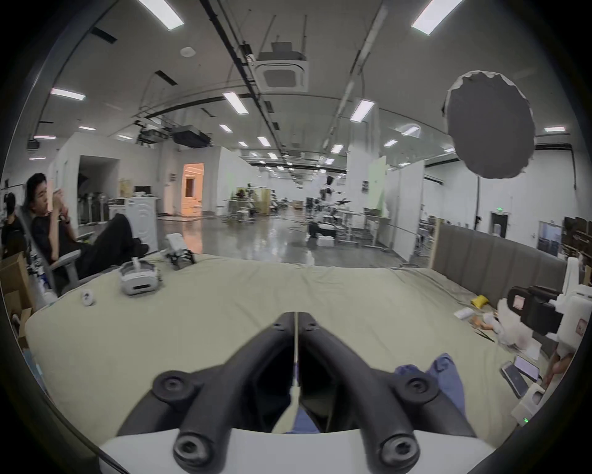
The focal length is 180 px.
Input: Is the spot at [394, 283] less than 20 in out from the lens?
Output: No.
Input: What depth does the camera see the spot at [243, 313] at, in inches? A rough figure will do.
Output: About 21 in.
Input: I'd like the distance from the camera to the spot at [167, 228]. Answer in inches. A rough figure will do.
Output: About 158 in.
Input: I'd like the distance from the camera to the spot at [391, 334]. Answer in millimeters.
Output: About 448 mm.
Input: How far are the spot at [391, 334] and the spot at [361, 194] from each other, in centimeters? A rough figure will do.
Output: About 572 cm.
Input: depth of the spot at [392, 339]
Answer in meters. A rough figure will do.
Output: About 0.42 m.
